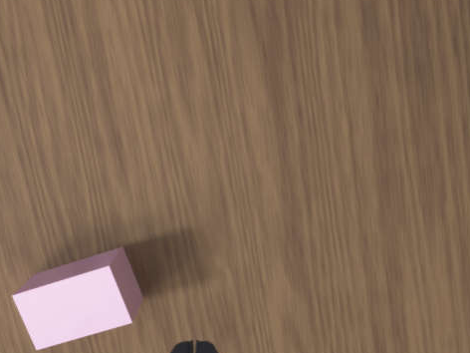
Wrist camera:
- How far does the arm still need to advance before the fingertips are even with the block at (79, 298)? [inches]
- 2.1 inches
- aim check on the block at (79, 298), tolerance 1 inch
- No
